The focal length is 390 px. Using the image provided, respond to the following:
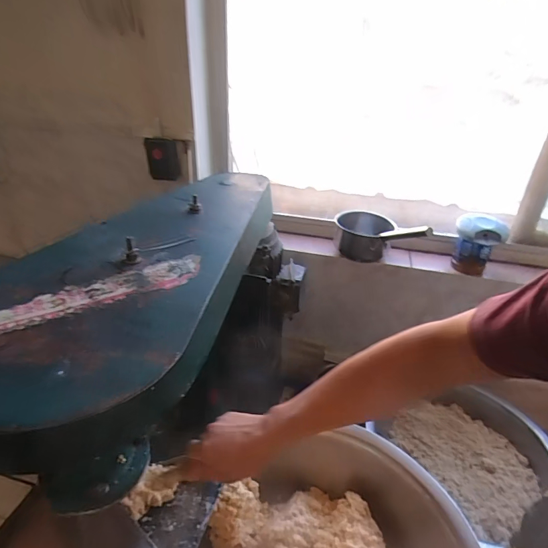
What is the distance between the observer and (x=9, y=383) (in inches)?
13.90

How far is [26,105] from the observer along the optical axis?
1097mm

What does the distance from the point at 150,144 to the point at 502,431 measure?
1.157 m

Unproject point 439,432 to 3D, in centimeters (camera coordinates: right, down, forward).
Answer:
(42.7, 41.0, 99.9)

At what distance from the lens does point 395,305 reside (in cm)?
113.4

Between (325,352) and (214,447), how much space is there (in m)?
0.820

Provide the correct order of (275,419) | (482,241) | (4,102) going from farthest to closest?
1. (4,102)
2. (482,241)
3. (275,419)

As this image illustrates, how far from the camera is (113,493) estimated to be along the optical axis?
50.2 centimetres

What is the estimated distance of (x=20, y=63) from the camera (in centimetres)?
103.9

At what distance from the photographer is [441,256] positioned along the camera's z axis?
108.2cm

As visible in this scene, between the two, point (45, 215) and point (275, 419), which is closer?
point (275, 419)

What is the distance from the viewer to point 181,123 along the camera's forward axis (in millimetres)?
1046

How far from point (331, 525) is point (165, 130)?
37.84 inches

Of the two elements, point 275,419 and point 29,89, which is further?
point 29,89

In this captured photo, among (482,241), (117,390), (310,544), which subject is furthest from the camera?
(482,241)

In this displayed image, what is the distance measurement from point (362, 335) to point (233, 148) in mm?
913

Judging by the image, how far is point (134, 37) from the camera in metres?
0.920

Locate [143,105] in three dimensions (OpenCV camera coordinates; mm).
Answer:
(-337, -434, 994)

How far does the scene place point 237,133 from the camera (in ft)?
4.951

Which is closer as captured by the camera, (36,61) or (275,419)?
(275,419)

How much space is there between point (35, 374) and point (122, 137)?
0.822 meters

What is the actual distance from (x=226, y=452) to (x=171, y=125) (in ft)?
2.839

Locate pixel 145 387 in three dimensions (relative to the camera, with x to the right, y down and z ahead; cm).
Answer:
(-12.4, 11.0, 37.3)
